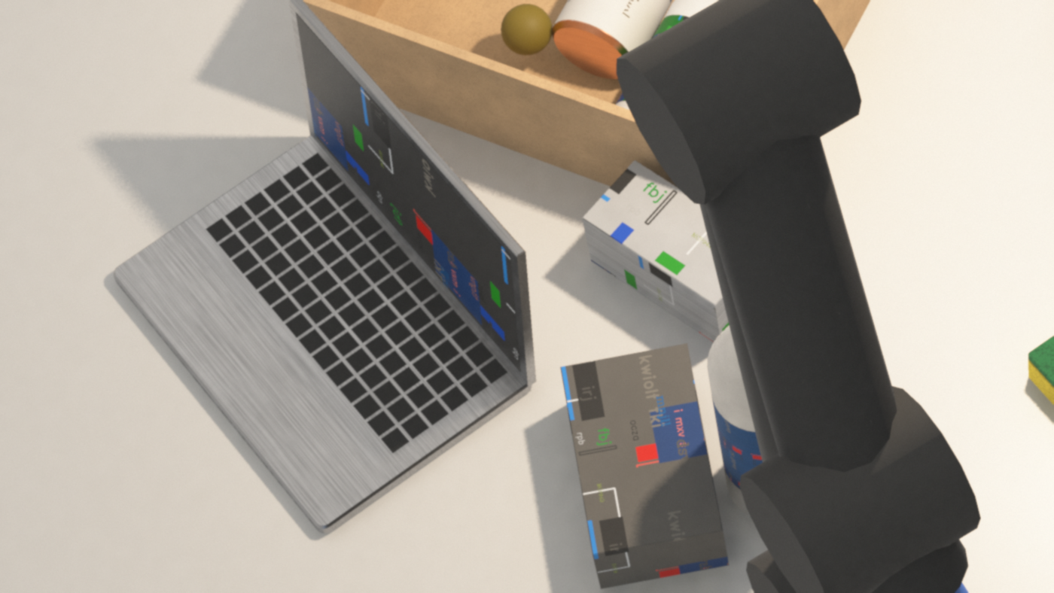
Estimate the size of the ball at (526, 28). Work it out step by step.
Physical size ~ 4.1 cm
Endpoints: (508, 47), (544, 11)
Size in the image = sqrt((544 - 508)**2 + (47 - 11)**2) = 51 px
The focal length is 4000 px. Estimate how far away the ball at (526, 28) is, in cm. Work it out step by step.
Depth = focal length * physical size / size in the image = 4000 * 4.1 / 51 = 321.6 cm
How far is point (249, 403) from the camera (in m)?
3.137
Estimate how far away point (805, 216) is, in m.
2.320
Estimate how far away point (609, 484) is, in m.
3.010
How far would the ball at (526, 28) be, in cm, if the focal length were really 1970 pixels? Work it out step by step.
Depth = focal length * physical size / size in the image = 1970 * 4.1 / 51 = 158.4 cm
